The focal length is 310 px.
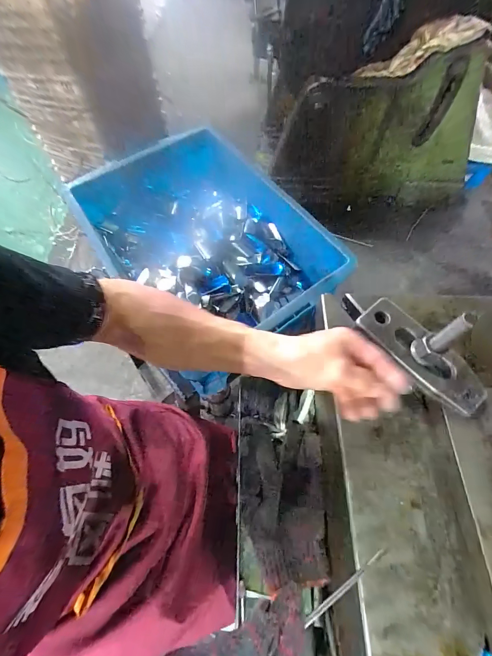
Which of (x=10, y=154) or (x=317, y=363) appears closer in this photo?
(x=317, y=363)

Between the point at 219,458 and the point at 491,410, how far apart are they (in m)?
0.47

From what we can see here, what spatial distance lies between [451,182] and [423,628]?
1.94 meters

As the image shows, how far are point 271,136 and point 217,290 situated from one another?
1.87 metres

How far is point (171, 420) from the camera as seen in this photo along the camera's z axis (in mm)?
590

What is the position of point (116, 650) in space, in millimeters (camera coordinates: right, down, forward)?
(-175, 435, 416)

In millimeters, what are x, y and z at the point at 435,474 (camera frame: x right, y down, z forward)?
(213, 165, 346)

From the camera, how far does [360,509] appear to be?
331mm

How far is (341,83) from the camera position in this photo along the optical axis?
130.2 centimetres

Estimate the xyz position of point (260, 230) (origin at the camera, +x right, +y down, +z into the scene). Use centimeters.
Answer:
(3.2, -21.0, 66.6)

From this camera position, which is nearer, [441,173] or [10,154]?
[10,154]

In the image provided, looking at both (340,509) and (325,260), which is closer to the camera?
(340,509)

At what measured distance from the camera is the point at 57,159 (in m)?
1.34

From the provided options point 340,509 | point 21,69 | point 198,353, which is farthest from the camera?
point 21,69

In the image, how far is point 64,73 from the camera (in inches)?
40.74

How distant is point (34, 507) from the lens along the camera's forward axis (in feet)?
0.90

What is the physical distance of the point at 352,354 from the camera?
304 mm

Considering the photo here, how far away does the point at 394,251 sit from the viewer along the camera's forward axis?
5.752ft

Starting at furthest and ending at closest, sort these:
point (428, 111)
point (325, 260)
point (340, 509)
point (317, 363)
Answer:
point (428, 111) → point (325, 260) → point (340, 509) → point (317, 363)

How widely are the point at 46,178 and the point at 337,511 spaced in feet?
4.87

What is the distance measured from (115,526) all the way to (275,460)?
0.794 feet

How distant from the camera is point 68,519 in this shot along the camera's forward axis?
304 millimetres

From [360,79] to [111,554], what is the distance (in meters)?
1.71
